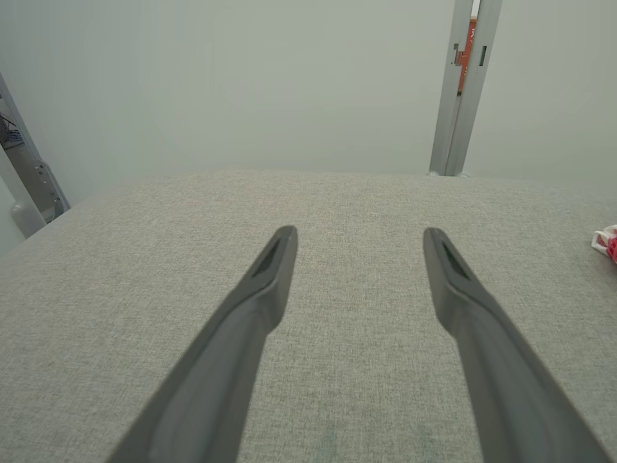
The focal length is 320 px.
Q1. please estimate depth for the metal post at (x=468, y=93)
Tell me briefly.
A1. Close to 0.59 m.

Q2. Under 0.8 m from the camera, the spot at pixel (x=439, y=199)?
A2. Yes

Q3. Say the depth of the spot at pixel (x=168, y=18). Tell me briefly.
A3. 0.61 m, roughly.

Q4. For this image, determine the depth of the spot at pixel (x=82, y=30). Tell me briefly.
A4. That's 0.65 m.

Q5. For this image, determine the depth of the spot at pixel (x=14, y=426). Tell me briefly.
A5. Its depth is about 0.18 m.

Q6. Find the distance between the spot at pixel (x=568, y=369) and the camera. Tell me briefly.
A6. The camera is 0.17 m from the spot at pixel (x=568, y=369).

Q7. What's the distance from my viewpoint to the spot at pixel (x=83, y=171)? Tell me briefly.
A7. 0.86 m or so.

